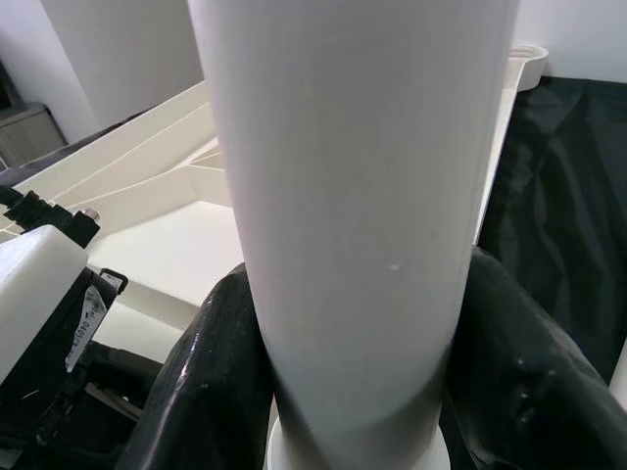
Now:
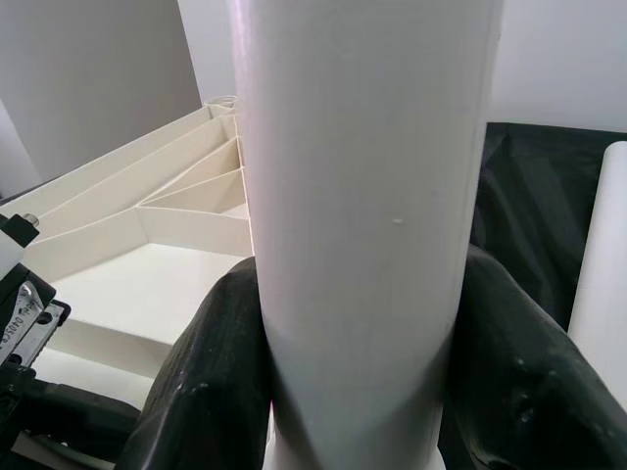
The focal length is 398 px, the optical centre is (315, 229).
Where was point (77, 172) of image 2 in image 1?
[127, 128]
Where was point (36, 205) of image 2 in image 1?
[90, 162]
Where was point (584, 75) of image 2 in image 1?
out of view
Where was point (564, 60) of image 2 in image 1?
out of view
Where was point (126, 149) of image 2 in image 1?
[174, 102]
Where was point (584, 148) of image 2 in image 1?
out of view
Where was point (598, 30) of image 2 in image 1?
out of view
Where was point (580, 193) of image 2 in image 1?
out of view
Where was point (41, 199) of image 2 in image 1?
[94, 156]
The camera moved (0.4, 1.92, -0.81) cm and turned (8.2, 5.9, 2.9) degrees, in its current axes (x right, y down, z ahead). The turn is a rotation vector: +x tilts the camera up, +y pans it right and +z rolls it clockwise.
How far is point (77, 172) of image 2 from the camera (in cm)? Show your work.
Same point in image 1: (127, 128)
Lens distortion: small
With the camera's turn undone = (127, 128) rotated by (-8.2, -5.9, -2.9) degrees = (76, 194)
Disparity in y = 194 - 172 = 22 px
Pixels from centre = 194 - 229 = -35 px
Depth = (focal length * move down - pixels from centre * move ahead) / disparity = (398 * 1.92 - (-35) * (-0.81)) / 22 = (764.16 - 28.35) / 22 = 735.81 / 22 = 33.4 cm
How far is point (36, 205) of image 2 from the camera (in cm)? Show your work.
Same point in image 1: (90, 162)
Lens distortion: small
With the camera's turn undone = (90, 162) rotated by (-8.2, -5.9, -2.9) degrees = (34, 230)
Disparity in y = 230 - 205 = 25 px
Pixels from centre = 230 - 229 = 1 px
Depth = (focal length * move down - pixels from centre * move ahead) / disparity = (398 * 1.92 - 1 * (-0.81)) / 25 = (764.16 - (-0.81)) / 25 = 764.97 / 25 = 30.6 cm
